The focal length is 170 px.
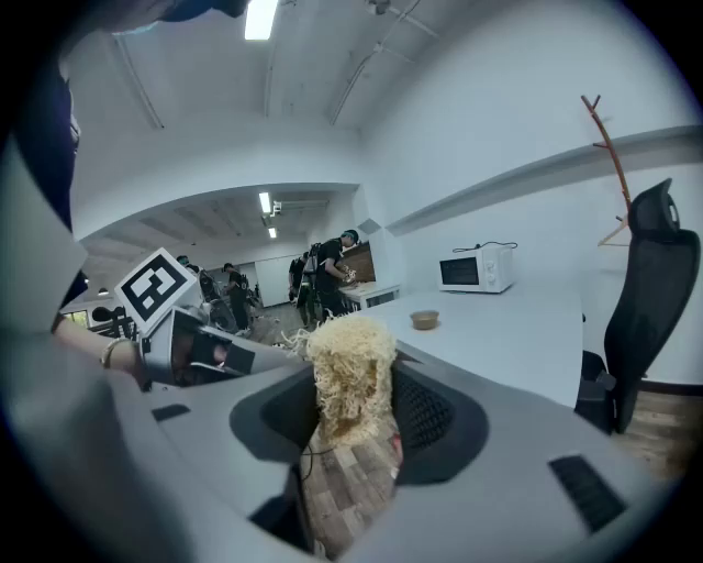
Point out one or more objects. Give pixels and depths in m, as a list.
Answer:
- bowl [425,319]: 0.554 m

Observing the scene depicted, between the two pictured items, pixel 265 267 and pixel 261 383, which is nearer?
pixel 261 383

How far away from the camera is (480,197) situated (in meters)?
1.032

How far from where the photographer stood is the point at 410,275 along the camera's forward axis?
198.4 cm

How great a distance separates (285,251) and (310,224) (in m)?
1.286

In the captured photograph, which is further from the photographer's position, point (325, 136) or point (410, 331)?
point (325, 136)

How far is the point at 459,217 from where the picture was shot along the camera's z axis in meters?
1.250

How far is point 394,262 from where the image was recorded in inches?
82.02

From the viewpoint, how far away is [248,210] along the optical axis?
413.6 centimetres

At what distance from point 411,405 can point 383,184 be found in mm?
2246

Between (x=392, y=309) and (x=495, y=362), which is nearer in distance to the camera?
(x=495, y=362)

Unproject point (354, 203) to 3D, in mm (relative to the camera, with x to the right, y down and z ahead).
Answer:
(-12, -1095, 2274)

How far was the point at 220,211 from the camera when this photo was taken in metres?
3.673

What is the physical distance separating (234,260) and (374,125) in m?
5.665

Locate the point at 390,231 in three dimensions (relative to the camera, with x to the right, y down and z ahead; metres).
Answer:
(0.464, -0.629, 2.095)

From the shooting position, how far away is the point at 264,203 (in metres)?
3.303

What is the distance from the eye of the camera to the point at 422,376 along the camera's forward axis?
77mm

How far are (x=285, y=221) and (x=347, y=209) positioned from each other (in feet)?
9.688
